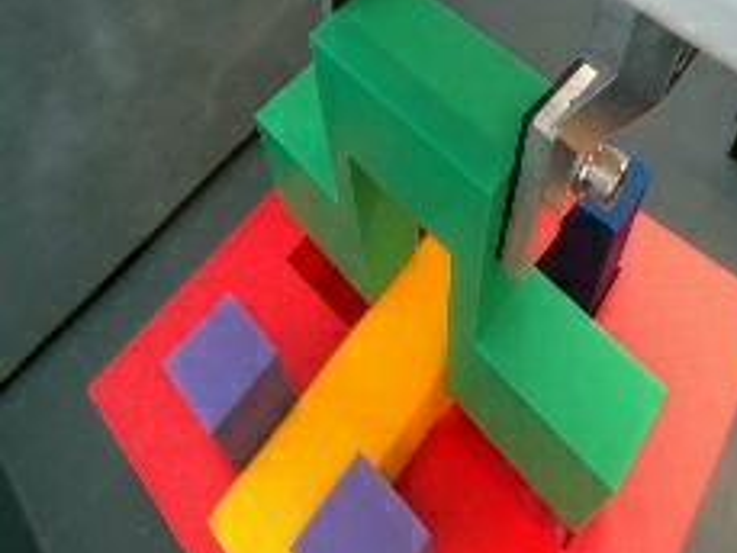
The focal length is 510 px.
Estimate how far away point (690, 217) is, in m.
0.32
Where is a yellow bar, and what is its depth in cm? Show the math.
Pixel: (355, 438)
Edges: (301, 396), (405, 466)
Apparent size = √((405 − 301)² + (466 − 396)²) = 125 px
Real size ≈ 4.7 cm
Depth = focal length × real size ÷ apparent size = 510 × 4.7 ÷ 125 = 19.2 cm
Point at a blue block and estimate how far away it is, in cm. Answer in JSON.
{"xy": [593, 239], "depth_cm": 19.8}
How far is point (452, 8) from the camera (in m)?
0.43
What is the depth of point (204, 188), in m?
0.36
